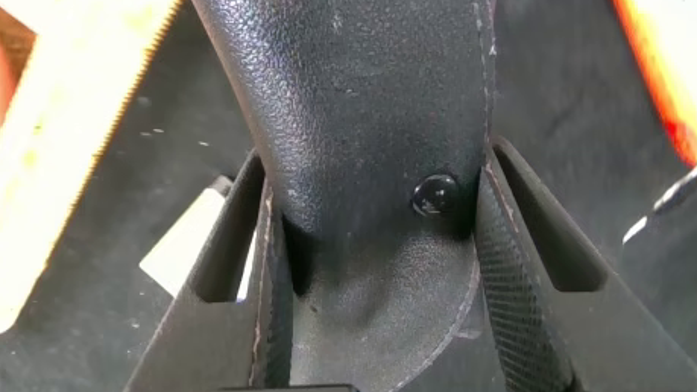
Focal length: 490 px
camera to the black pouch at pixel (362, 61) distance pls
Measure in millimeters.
83 mm

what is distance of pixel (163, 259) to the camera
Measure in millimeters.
245 mm

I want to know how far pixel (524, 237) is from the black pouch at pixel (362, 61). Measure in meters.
0.042 m

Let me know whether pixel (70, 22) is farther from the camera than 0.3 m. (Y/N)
N

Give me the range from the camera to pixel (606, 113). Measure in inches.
7.8 in

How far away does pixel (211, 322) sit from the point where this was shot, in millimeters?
76 mm

